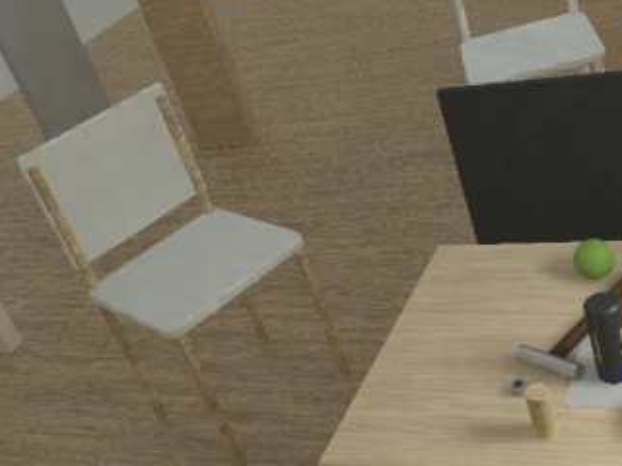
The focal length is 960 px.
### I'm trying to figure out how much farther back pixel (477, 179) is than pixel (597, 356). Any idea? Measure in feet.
2.0 ft

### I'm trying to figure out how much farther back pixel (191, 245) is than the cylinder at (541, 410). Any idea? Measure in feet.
4.3 ft

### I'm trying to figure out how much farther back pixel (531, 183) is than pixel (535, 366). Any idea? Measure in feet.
1.5 ft

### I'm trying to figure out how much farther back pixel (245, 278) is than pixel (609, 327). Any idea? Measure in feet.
3.5 ft

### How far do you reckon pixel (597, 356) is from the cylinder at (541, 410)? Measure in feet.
0.4 ft

